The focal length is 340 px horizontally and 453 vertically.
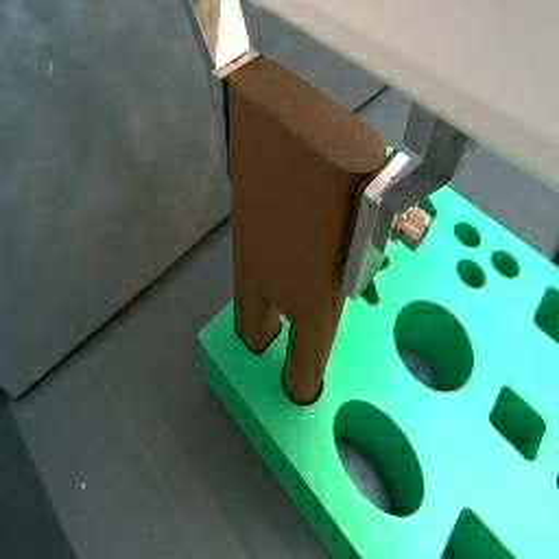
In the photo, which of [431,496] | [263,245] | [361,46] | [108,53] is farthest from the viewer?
[108,53]

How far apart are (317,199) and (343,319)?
0.410 ft

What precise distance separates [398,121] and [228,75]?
370 mm

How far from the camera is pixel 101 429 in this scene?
24.2 centimetres

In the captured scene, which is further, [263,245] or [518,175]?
[518,175]

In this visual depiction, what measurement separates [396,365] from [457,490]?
0.200ft

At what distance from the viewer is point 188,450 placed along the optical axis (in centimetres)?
23.8

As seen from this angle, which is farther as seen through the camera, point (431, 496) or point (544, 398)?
point (544, 398)

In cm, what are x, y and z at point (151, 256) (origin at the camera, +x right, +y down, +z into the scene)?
(-10.6, -1.7, 29.8)

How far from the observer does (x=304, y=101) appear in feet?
0.410

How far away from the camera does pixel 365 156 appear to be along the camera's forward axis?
112 mm

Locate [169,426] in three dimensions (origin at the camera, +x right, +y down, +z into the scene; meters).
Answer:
(-0.075, 0.078, 0.245)

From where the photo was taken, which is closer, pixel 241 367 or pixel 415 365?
pixel 241 367

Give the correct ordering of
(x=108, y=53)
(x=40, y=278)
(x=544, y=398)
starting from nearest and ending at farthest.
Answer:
(x=544, y=398) < (x=40, y=278) < (x=108, y=53)

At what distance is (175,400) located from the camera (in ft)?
0.835

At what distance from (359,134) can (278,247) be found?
0.051 metres

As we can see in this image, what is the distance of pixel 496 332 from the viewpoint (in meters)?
0.237

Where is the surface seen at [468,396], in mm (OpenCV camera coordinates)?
(123, 54, 213)

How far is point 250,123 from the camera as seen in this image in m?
0.131

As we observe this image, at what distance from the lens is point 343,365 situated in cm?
21.9

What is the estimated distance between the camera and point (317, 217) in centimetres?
12.5

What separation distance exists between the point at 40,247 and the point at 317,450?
0.737ft

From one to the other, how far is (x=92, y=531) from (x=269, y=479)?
113 millimetres
